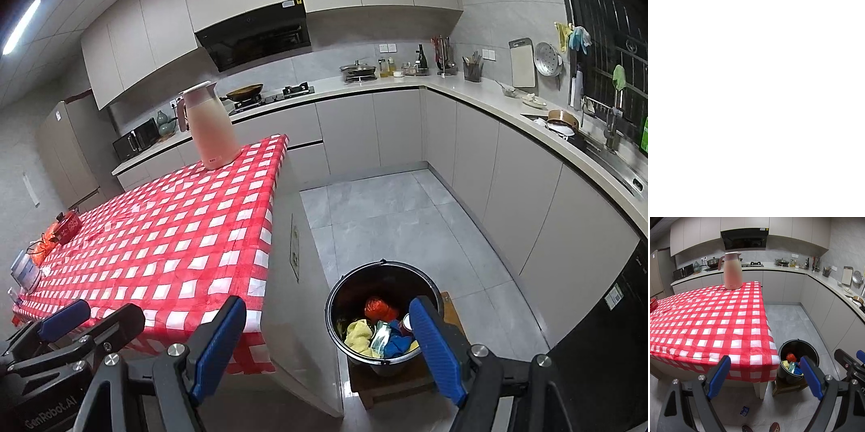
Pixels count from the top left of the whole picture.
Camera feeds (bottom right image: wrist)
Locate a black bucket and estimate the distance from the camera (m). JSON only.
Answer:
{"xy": [798, 347], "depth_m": 0.602}

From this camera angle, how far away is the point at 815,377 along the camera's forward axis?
0.234 feet

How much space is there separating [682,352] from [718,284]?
5.940 feet

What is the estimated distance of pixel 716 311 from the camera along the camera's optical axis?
17.98 inches

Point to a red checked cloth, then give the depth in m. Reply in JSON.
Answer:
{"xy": [704, 319], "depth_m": 0.412}

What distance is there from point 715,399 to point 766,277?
2.025 metres

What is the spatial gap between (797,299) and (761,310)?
1895 millimetres

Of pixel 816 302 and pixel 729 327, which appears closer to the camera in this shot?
pixel 729 327

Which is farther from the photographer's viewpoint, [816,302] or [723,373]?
[816,302]

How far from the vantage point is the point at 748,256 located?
6.253 ft

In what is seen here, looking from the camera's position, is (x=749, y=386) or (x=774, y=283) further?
(x=774, y=283)

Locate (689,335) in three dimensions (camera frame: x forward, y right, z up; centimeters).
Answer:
(33.4, -27.5, -4.2)

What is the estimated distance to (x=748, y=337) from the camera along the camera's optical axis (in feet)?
1.085

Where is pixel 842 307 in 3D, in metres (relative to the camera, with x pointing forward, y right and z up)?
(0.880, 1.016, 0.226)

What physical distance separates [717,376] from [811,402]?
3.919ft

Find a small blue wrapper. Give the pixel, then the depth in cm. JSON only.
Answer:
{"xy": [744, 410], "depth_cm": 71.6}

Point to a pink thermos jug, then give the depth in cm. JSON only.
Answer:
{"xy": [732, 270], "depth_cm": 56.1}

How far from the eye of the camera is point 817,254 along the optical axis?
173.0 cm

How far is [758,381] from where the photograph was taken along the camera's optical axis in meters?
0.287

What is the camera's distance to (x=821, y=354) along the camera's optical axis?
120.8 centimetres

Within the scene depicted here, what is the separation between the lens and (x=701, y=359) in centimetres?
26.1
